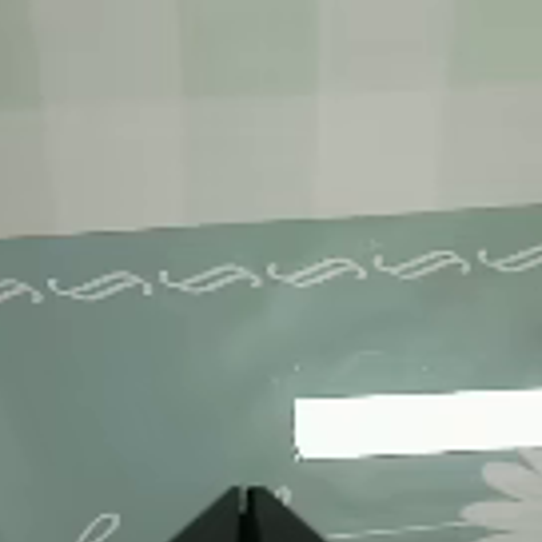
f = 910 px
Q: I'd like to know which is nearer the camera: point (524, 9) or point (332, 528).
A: Point (524, 9).
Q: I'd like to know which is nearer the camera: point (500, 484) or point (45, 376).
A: Point (45, 376).
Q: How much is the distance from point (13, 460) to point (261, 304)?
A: 10.8 cm.
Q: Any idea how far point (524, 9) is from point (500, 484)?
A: 18.2 cm.
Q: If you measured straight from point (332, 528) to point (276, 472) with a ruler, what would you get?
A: 3.8 cm.
